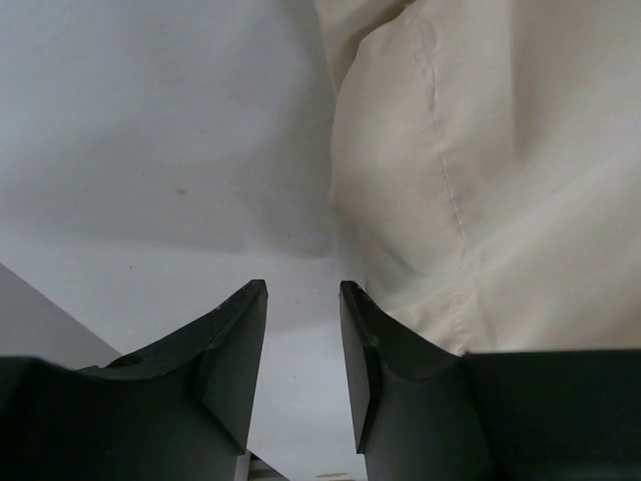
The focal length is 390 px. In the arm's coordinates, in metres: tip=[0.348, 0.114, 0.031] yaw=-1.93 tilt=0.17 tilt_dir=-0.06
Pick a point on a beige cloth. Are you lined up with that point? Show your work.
Beige cloth: at (482, 180)
Going straight down, the gripper lands at: (306, 256)
Error right in the picture ≈ 0.062 m
Error up in the picture ≈ 0.038 m
Picture right, in the arm's axes = (cos(yaw), sin(yaw)) = (cos(-1.93), sin(-1.93)) = (-0.352, -0.936)
Picture up, in the arm's axes = (-sin(yaw), cos(yaw)) = (0.936, -0.352)
Move = error right * picture right + error up * picture up = 0.062 * (-0.352, -0.936) + 0.038 * (0.936, -0.352) = (0.014, -0.071) m
Goal = tip + move = (0.348, 0.114) + (0.014, -0.071) = (0.362, 0.043) m
Length of the move = sqrt(0.014^2 + (-0.071)^2) = 0.072 m
Lined up (within 0.02 m)? 0.072 >= 0.02, so no
